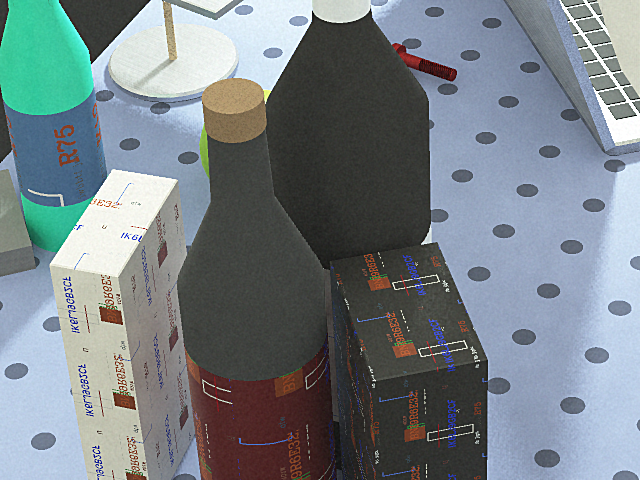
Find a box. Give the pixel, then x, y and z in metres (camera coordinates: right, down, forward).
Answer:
(126, 328), at (-0.104, 0.047, 1.033)

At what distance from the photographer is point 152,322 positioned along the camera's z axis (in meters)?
1.070

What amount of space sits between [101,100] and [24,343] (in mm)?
272

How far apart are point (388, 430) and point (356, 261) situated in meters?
0.099

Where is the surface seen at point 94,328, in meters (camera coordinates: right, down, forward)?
(-0.122, 0.048, 1.040)

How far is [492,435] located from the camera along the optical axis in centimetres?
115.9

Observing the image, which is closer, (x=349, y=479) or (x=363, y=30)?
(x=363, y=30)

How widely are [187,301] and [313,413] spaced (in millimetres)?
98

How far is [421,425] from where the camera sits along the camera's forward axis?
0.979m

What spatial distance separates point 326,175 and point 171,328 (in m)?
0.156

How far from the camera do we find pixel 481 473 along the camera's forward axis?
101.1 centimetres

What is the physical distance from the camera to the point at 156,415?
3.611ft

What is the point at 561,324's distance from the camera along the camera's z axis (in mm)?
1233

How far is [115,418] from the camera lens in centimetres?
108.1

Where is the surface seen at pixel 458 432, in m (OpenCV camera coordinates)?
(0.071, 0.099, 0.988)

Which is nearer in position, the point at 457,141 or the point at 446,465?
the point at 446,465

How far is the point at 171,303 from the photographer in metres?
1.095

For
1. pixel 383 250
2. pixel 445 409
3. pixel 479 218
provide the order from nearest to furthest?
1. pixel 445 409
2. pixel 383 250
3. pixel 479 218
